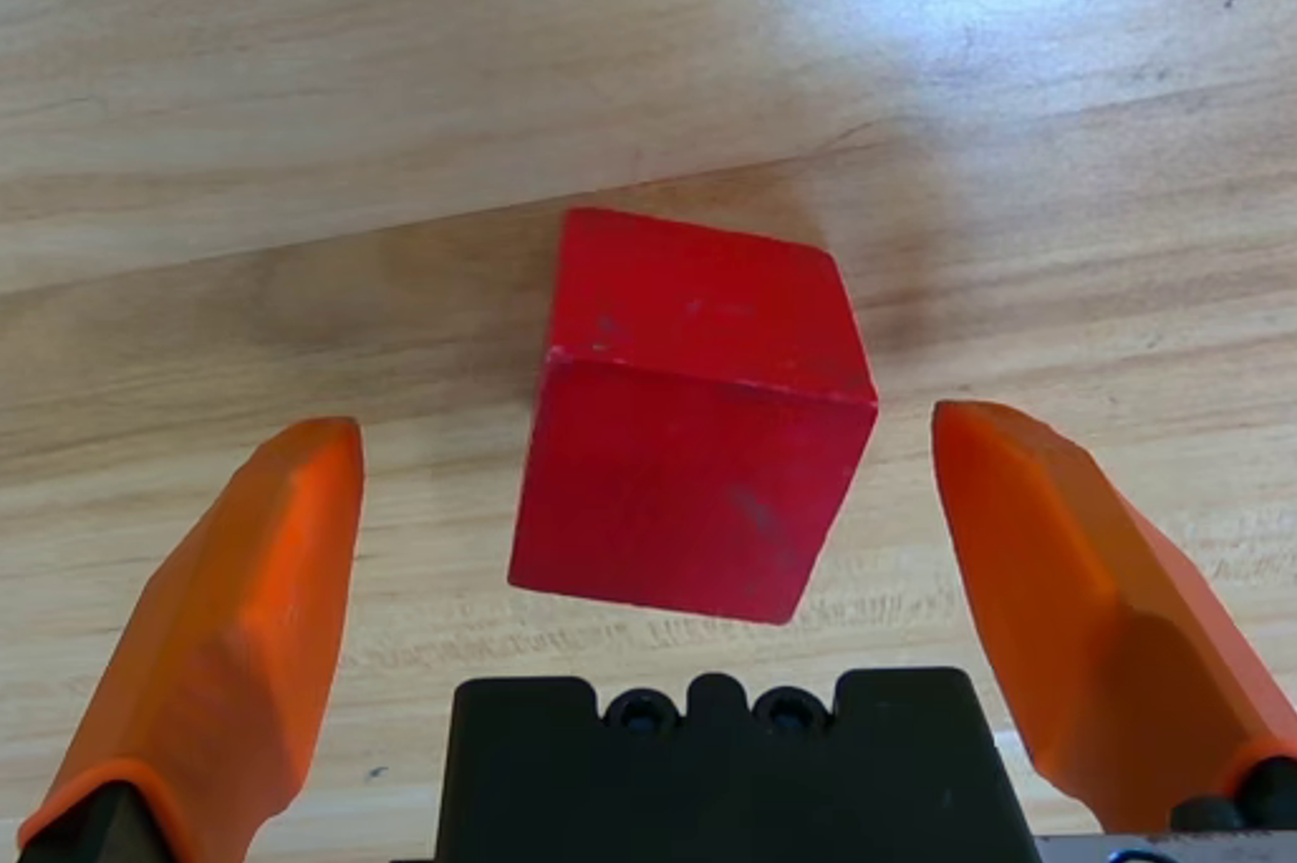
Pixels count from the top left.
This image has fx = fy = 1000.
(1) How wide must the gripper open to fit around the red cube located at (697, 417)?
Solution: 1.6 inches.
